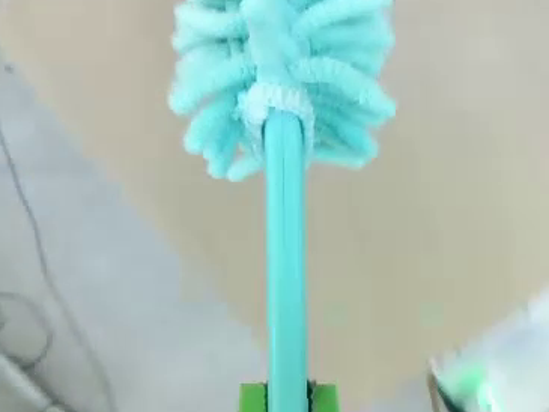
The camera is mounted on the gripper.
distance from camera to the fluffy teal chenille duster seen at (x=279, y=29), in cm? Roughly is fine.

I'd estimate 14 cm.

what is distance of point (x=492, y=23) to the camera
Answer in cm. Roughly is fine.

Maybe 44 cm.

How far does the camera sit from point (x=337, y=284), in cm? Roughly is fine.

It's roughly 53 cm from the lens.

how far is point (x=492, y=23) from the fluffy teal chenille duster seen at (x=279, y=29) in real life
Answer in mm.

I get 374 mm.

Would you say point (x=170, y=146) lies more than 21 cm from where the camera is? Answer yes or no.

Yes

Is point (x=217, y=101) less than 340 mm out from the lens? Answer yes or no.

Yes

